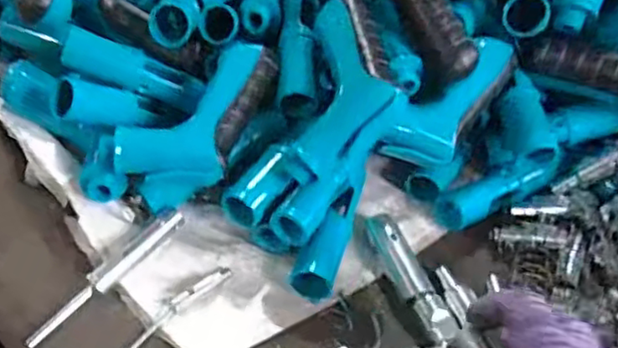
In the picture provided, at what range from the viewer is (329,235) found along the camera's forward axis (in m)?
0.461

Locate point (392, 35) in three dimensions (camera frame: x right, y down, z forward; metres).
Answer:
(0.056, -0.096, 0.483)

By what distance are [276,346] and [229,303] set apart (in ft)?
0.147

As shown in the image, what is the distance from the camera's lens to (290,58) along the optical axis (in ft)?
1.599

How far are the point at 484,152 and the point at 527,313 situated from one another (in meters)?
0.240

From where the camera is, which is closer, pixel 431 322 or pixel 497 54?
pixel 431 322

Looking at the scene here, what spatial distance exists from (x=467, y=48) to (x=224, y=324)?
254 millimetres

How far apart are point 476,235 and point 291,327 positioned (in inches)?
6.80

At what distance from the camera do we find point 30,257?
43.4cm

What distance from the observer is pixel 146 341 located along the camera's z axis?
403 millimetres

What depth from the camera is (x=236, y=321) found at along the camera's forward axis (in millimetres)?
429

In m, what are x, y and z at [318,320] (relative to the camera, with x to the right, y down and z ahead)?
(0.005, 0.101, 0.441)

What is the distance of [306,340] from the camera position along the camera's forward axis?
1.409 feet

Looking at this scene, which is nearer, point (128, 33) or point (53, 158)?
point (53, 158)

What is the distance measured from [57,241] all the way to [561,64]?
1.288 ft

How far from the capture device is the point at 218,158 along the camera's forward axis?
43.6 centimetres

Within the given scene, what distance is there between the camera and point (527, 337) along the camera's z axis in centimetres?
32.0

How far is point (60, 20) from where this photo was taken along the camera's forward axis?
0.496 meters

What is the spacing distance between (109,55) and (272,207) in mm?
172

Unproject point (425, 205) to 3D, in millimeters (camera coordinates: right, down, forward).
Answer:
(89, 26, 531)
